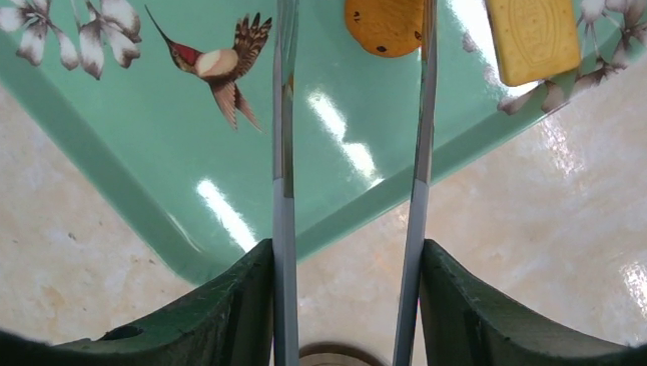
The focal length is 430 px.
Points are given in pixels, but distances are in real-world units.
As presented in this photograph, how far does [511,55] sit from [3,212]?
1.089ft

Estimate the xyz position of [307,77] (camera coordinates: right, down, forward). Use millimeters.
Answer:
(-8, -56, 232)

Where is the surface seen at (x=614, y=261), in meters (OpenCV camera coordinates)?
(0.171, 0.046, 0.238)

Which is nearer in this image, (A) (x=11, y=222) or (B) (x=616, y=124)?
(B) (x=616, y=124)

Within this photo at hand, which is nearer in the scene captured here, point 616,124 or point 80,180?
point 616,124

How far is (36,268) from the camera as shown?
1.049 feet

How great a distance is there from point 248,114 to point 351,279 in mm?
119

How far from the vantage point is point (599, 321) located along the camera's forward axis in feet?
0.828

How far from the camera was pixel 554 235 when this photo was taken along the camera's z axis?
24.0cm

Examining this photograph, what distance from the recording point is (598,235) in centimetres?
23.4

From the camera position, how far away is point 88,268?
1.021 ft

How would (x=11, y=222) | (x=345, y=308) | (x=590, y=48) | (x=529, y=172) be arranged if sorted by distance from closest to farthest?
(x=590, y=48), (x=529, y=172), (x=345, y=308), (x=11, y=222)

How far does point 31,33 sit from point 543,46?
272 millimetres

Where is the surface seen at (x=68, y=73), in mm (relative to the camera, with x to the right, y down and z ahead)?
(-144, -62, 258)

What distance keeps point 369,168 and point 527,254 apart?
4.24 inches

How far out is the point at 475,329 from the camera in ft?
0.251

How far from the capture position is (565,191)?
0.230 meters

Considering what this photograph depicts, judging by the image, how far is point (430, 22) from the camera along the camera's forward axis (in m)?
0.203

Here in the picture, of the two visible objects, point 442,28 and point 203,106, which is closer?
point 442,28

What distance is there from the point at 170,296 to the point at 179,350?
10.42 inches

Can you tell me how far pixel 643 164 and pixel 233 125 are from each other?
225 mm

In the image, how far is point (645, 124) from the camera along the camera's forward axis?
21.0cm

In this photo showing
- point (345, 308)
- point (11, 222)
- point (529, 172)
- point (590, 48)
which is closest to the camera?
point (590, 48)
